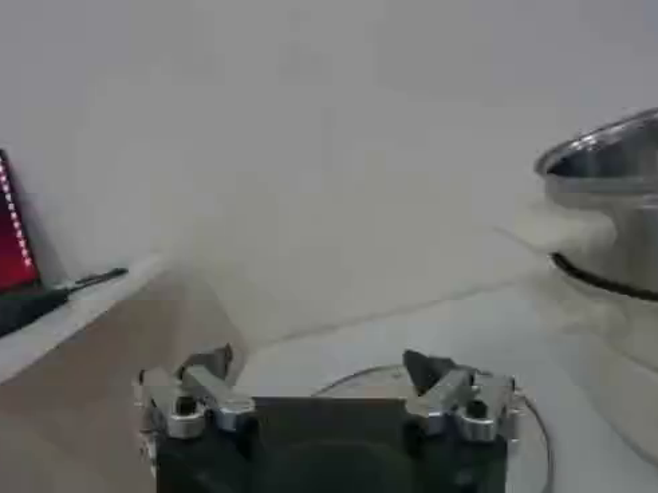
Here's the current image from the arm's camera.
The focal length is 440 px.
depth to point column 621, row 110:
590 millimeters.
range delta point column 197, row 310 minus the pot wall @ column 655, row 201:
522 millimeters.
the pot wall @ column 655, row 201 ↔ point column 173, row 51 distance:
633 millimeters.
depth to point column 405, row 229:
681 millimeters.
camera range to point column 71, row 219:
754 millimeters.
